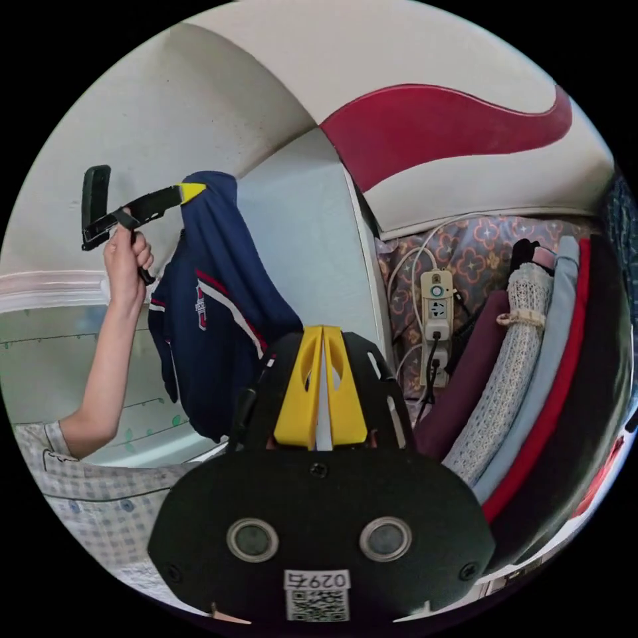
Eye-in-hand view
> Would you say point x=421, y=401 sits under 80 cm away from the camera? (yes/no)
yes
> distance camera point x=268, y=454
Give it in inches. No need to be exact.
around 2 in
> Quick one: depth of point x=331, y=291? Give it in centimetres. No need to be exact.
around 24 cm
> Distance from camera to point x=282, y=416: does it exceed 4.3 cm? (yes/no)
yes
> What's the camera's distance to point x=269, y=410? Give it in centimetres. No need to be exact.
around 7 cm
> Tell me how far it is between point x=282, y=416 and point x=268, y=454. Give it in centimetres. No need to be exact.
around 2 cm
